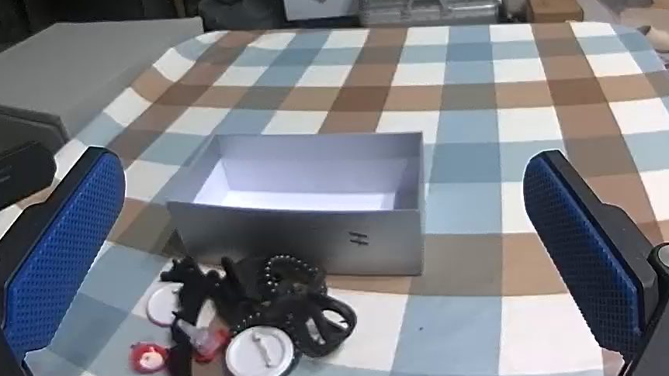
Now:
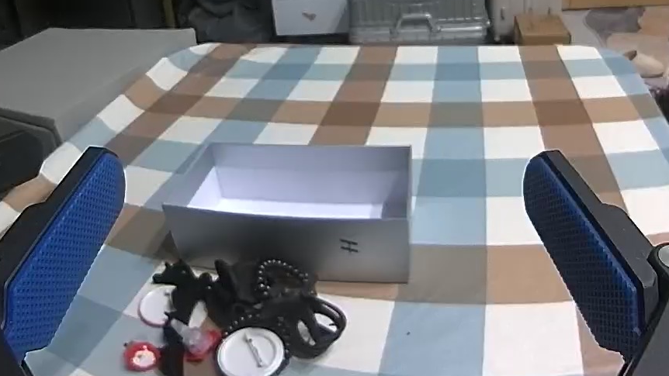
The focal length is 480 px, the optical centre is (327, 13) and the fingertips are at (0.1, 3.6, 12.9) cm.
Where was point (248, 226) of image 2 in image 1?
[255, 221]
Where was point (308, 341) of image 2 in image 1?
[317, 339]
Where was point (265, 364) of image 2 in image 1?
[273, 364]
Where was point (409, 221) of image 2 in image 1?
[421, 210]
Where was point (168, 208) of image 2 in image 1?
[172, 205]
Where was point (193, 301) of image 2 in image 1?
[201, 299]
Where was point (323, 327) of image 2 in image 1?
[333, 324]
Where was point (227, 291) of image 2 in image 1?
[233, 289]
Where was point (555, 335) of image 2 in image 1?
[571, 328]
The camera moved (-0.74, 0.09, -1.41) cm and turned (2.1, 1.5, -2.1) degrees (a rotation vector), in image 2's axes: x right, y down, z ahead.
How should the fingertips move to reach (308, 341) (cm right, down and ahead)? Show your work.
Match in image 1: (317, 339)
Lens distortion: too large to triangulate
Depth by eye ≈ 25.5 cm
Right of the camera ≈ -1.2 cm
Down from the camera ≈ 21.1 cm
Offset = (right, down, depth) − fingertips = (-1.2, 21.1, 25.5) − (0.1, 3.6, 12.9) = (-1.3, 17.5, 12.6) cm
Between the fingers? no
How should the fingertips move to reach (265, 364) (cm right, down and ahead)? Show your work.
Match in image 1: (273, 364)
Lens distortion: too large to triangulate
Depth by eye ≈ 23.3 cm
Right of the camera ≈ -3.8 cm
Down from the camera ≈ 21.4 cm
Offset = (right, down, depth) − fingertips = (-3.8, 21.4, 23.3) − (0.1, 3.6, 12.9) = (-3.9, 17.8, 10.4) cm
Between the fingers? no
